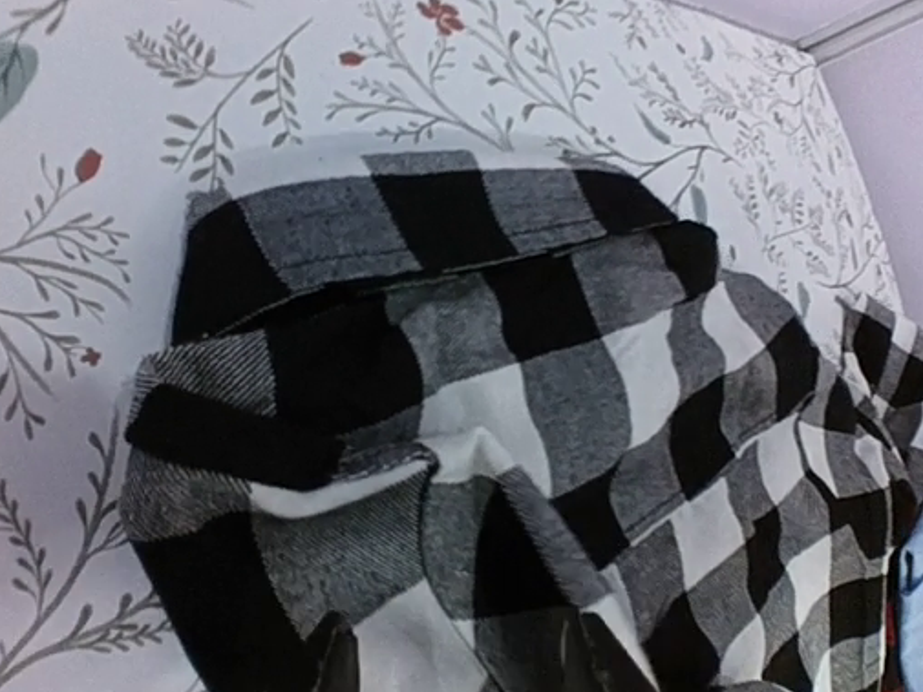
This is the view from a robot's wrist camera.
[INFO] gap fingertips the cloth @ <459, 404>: 7.0 cm
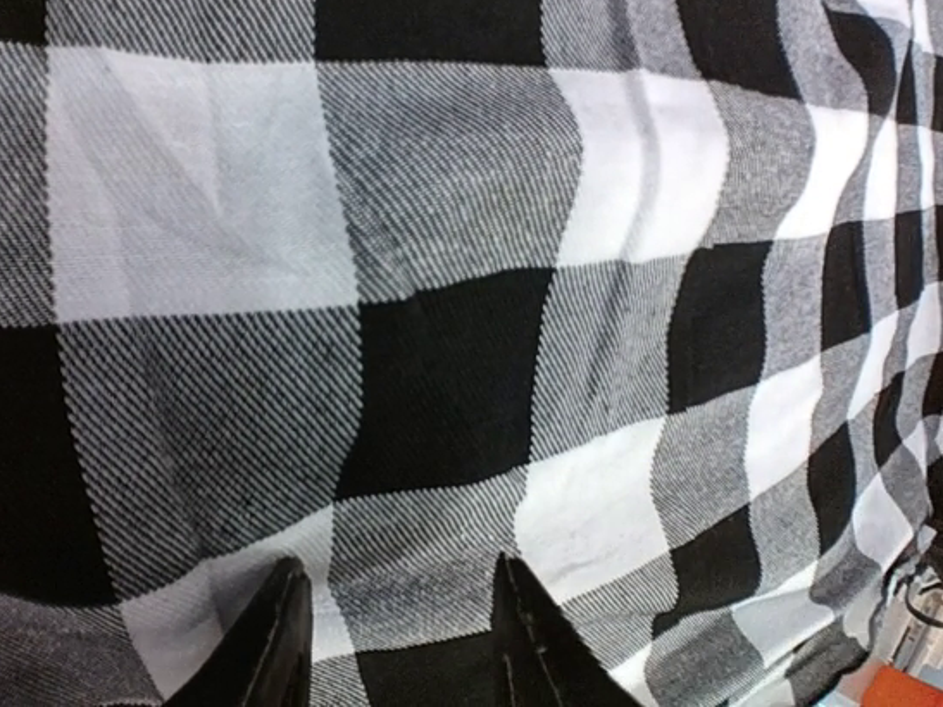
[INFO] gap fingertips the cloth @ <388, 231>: 6.0 cm
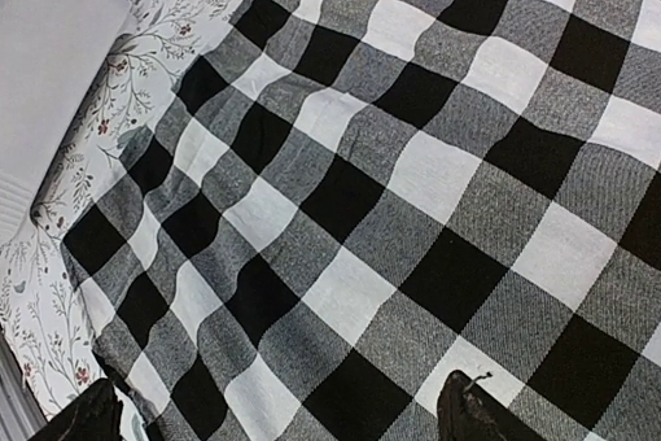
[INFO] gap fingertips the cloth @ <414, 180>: 15.6 cm
